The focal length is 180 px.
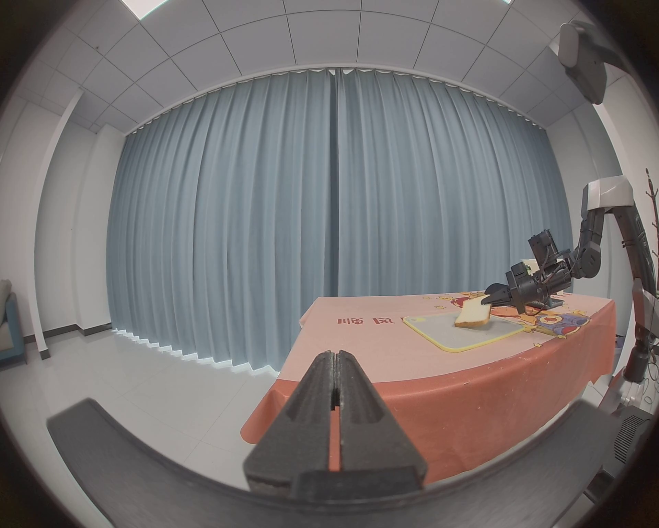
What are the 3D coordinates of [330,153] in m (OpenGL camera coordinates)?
(0.001, 0.826, -1.218)

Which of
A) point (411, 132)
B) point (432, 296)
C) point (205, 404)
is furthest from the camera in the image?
point (411, 132)

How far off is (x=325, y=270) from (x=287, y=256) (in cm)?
30.1

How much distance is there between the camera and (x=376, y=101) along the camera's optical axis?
1.224 meters

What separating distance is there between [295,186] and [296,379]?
1.270 meters

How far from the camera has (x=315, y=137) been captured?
1.234 m

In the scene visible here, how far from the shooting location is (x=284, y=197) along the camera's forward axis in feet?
4.105

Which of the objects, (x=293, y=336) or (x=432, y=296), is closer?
(x=432, y=296)

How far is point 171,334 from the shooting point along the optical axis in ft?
4.338

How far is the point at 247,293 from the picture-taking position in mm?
1255

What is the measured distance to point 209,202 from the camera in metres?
1.276

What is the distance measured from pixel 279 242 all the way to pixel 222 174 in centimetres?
80.6

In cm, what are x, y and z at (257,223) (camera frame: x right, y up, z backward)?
(-55.1, 29.8, -127.8)

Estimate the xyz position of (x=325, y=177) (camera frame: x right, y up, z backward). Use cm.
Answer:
(-3.1, 61.1, -120.3)

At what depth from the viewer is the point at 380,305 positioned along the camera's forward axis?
0.583 metres

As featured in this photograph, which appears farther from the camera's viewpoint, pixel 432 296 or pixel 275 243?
pixel 275 243

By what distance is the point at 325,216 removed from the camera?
1199 mm

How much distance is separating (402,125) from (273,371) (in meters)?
2.343

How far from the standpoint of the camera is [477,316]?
1.002 feet

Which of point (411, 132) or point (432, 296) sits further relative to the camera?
point (411, 132)

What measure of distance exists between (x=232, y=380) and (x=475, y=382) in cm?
159.3

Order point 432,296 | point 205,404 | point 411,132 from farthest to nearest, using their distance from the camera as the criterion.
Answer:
1. point 411,132
2. point 205,404
3. point 432,296

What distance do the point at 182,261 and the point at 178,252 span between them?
0.336ft
